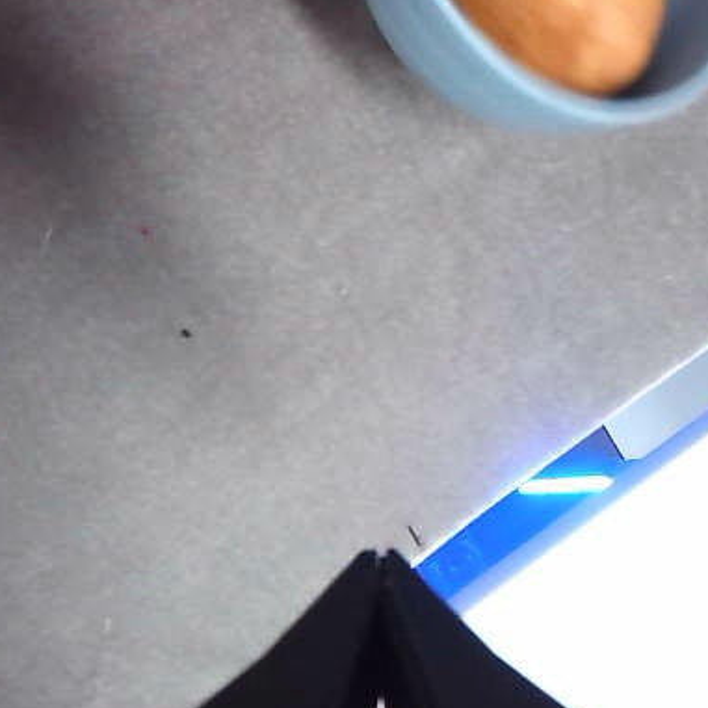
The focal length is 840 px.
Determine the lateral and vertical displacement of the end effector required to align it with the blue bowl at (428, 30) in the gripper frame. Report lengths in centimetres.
1.3 right; 8.7 up
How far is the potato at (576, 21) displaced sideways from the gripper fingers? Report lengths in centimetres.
5.9 right
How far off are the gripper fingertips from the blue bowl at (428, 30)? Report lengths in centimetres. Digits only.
18.0
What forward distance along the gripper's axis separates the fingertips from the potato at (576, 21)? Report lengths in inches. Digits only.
6.9
